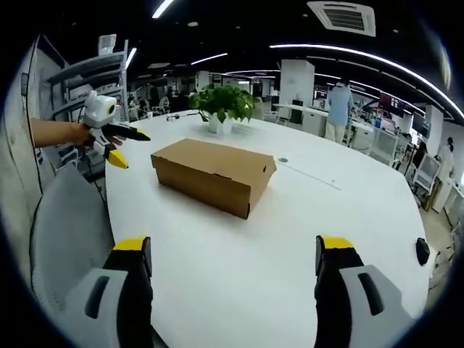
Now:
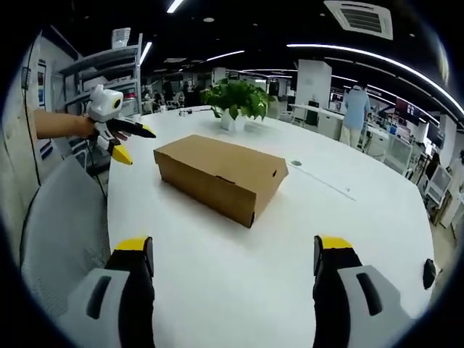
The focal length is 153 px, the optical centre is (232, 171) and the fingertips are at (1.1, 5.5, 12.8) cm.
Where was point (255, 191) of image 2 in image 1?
[250, 184]
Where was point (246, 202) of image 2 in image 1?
[242, 196]
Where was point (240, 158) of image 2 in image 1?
[232, 157]
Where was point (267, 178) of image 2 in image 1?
[259, 173]
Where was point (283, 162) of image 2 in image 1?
[271, 159]
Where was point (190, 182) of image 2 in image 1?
[187, 182]
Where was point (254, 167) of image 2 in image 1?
[246, 164]
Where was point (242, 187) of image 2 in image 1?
[238, 181]
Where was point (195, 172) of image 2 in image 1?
[192, 172]
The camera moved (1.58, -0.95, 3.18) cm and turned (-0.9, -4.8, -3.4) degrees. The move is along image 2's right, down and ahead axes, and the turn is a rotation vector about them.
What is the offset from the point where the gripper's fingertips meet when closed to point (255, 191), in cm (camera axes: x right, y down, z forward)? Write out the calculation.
Same point in image 1: (250, 184)
Lens distortion: small
Without the rotation = (250, 184) rotated by (0.9, 4.8, 3.4) degrees = (262, 183)
Shift in y = 183 - 191 = -8 px, too small to triangulate
Estimated depth ≈ 23.4 cm
Right of the camera = (x - centre x) × depth / focal length = (255 - 232) × 23.4 / 153 = 3.5 cm
Down from the camera = (y - centre y) × depth / focal length = (191 - 171) × 23.4 / 153 = 3.1 cm
From the fingertips = (right, down, depth) - fingertips = (3.5, 3.1, 23.4) - (1.1, 5.5, 12.8) = (2.4, -2.4, 10.6) cm
Between the fingers? no
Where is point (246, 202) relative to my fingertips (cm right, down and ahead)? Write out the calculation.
Same point in image 1: (242, 196)
Lens distortion: small
Without the rotation = (242, 196) rotated by (0.9, 4.8, 3.4) degrees = (253, 195)
Shift in x = 253 - 246 = 7 px, too small to triangulate
Estimated depth ≈ 25.0 cm
Right of the camera ≈ 2.4 cm
Down from the camera ≈ 5.2 cm
From the fingertips = (right, down, depth) - fingertips = (2.4, 5.2, 25.0) - (1.1, 5.5, 12.8) = (1.3, -0.3, 12.2) cm
Between the fingers? no
